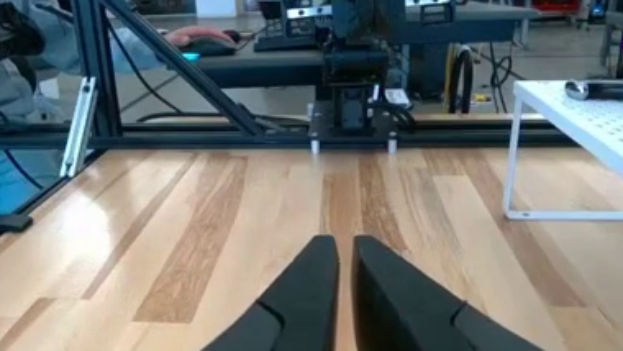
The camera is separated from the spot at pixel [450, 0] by 58.8 centimeters.
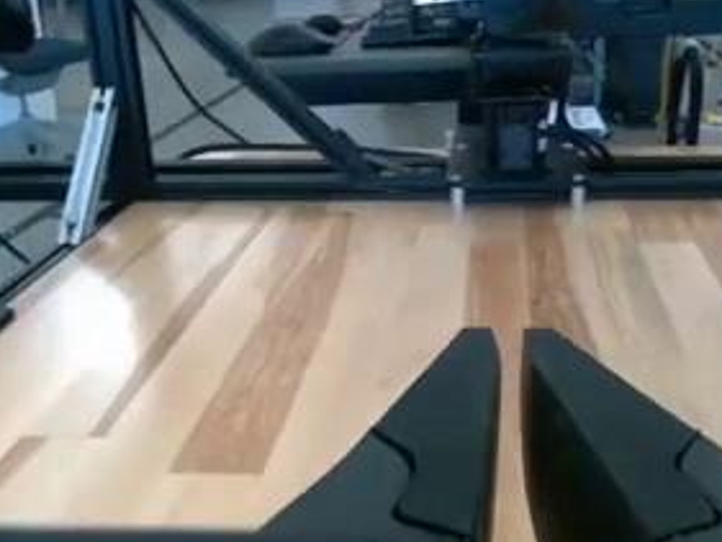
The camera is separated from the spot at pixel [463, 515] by 6.2 centimeters.
